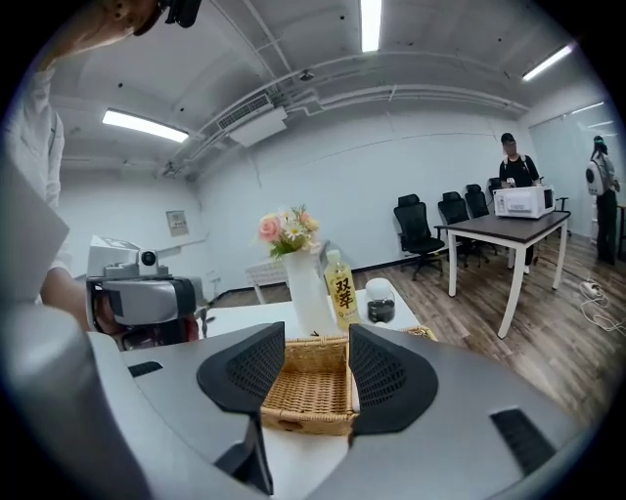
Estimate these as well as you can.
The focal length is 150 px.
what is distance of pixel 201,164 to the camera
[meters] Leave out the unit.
2.438
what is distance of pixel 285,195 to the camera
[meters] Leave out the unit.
2.373
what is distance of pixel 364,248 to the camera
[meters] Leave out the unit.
2.322
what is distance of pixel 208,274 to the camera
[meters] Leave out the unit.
2.801
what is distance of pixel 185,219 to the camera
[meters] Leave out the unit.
2.415
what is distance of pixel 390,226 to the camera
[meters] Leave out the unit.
2.155
